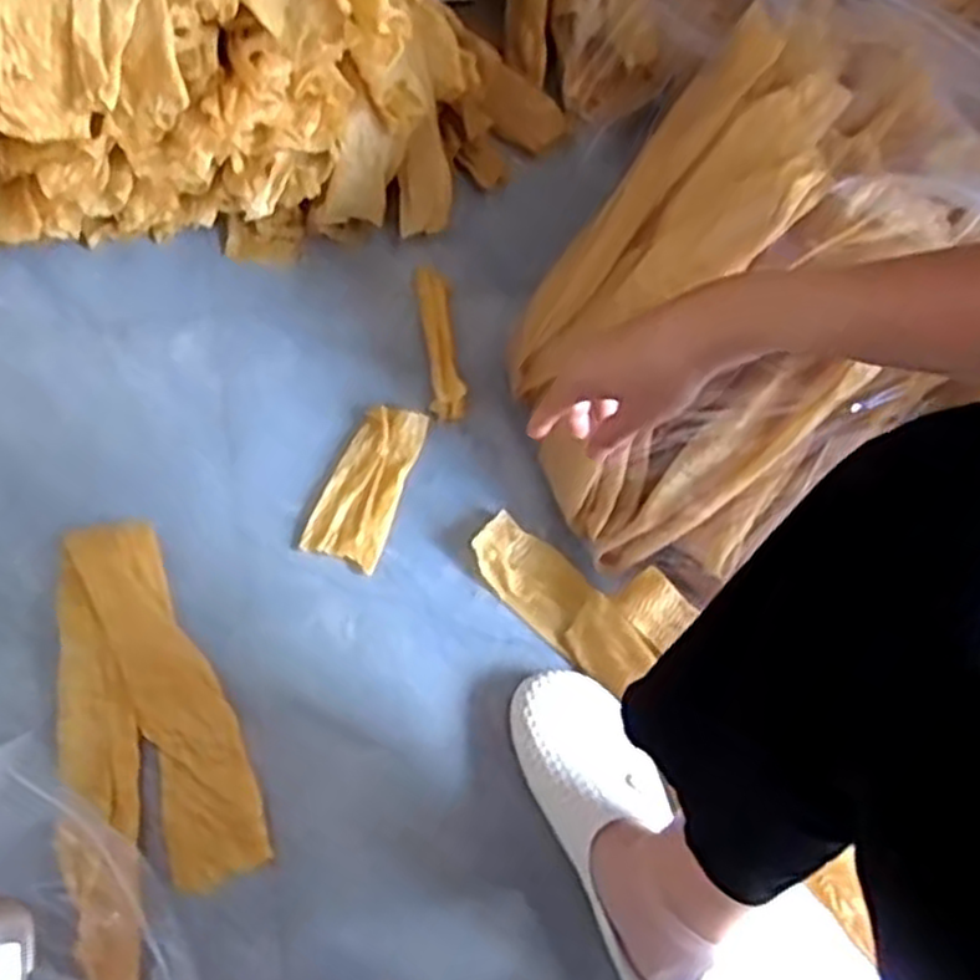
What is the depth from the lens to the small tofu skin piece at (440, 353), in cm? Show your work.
Edge pixels: (431, 266), (452, 422)
Actual span across the view ≈ 15.4 cm
Span in the image = sqrt((452 - 431)^2 + (422 - 266)^2) = 157 px
Focal length ≈ 920 px
Distance = focal length * actual span / span in the image = 920 * 15.4 / 157 = 90.2 cm
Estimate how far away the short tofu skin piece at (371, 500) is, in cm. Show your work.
Edge pixels: (394, 407), (336, 559)
Actual span across the view ≈ 14.6 cm
Span in the image = sqrt((394 - 336)^2 + (559 - 407)^2) = 163 px
Distance = focal length * actual span / span in the image = 920 * 14.6 / 163 = 82.4 cm
